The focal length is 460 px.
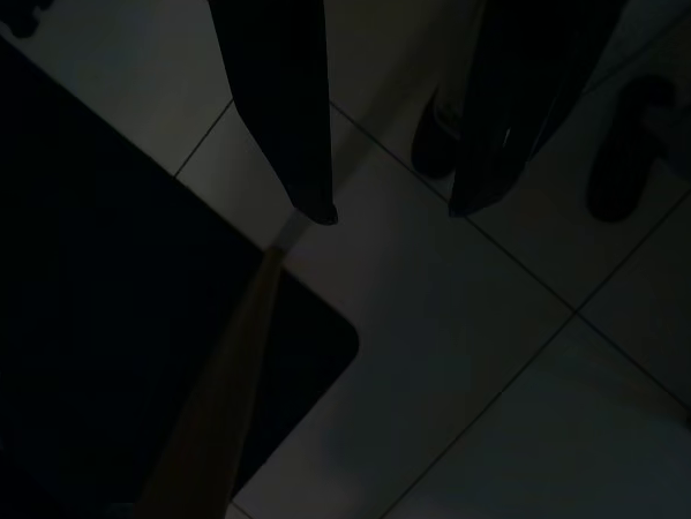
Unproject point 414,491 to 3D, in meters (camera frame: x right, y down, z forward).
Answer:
(0.110, 0.369, 0.712)

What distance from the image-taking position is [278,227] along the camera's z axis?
67.4 centimetres

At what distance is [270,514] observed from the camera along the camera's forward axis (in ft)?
2.43

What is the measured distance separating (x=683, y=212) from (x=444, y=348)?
14.78 inches

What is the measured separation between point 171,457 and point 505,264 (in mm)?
519

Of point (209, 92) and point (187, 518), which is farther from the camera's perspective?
point (209, 92)

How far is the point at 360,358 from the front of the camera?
68.8 cm

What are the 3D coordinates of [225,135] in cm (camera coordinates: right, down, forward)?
(-17.3, -17.9, 66.7)

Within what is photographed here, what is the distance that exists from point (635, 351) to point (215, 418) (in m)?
0.61

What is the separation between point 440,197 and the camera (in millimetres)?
647

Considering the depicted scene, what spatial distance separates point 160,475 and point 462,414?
530mm

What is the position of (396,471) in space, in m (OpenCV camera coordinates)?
(0.080, 0.334, 0.710)

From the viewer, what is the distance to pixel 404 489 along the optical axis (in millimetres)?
713

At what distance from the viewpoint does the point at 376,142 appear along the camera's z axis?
0.65 meters

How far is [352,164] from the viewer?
65.4 centimetres

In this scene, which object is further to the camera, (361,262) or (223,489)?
(361,262)

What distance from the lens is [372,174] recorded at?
2.142 ft

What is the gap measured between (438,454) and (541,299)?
0.941 feet

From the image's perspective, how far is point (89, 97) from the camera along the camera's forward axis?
68.2cm

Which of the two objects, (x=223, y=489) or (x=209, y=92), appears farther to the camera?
(x=209, y=92)

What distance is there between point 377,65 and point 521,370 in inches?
19.09
